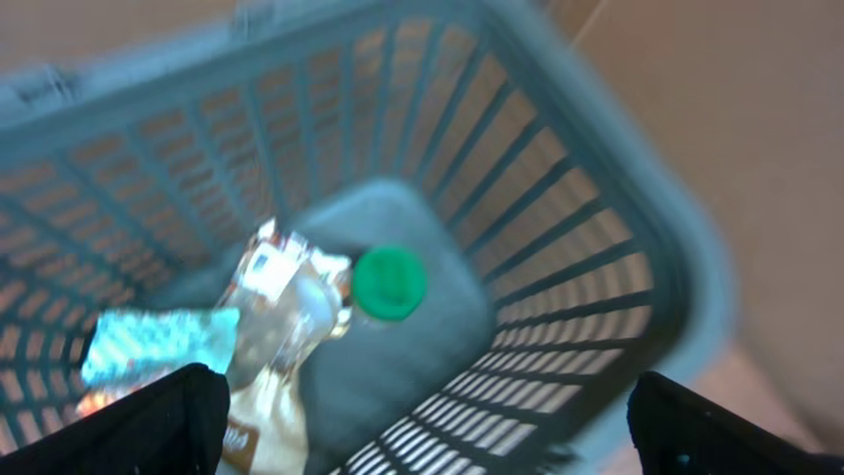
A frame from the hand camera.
So is the pale teal packet left of the fingers, or right of them?
Answer: left
how much further does the gripper need to advance to be level with the green cap
Answer: around 26.0 cm
how much further does the gripper need to advance to be level with the pale teal packet
Answer: around 21.8 cm
I need to center on the green cap. Shift left or right?
Answer: left
